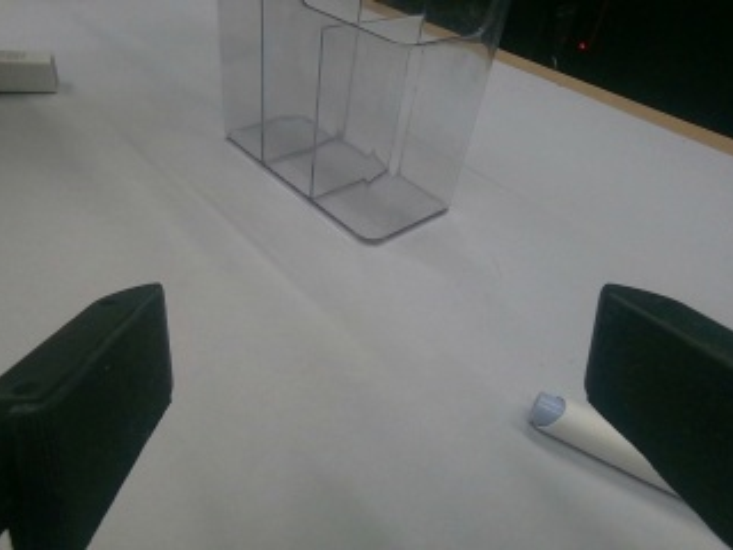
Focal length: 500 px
Find the depth of the surface at column 356, row 99.
Answer: 19.0 cm
What's the range from the camera to the surface at column 516, row 124?
Answer: 35.3 cm
Compute the depth of the surface at column 317, row 312 in camera coordinates.
Answer: 18.8 cm
What distance separates the surface at column 159, row 95 from the camera?
Answer: 31.4 cm
between the surface at column 280, row 486 and the surface at column 523, row 85 which is further from camera
Answer: The surface at column 523, row 85
Is the surface at column 285, row 99 less than 40 cm away from where the picture was taken? Answer yes or no.
Answer: Yes
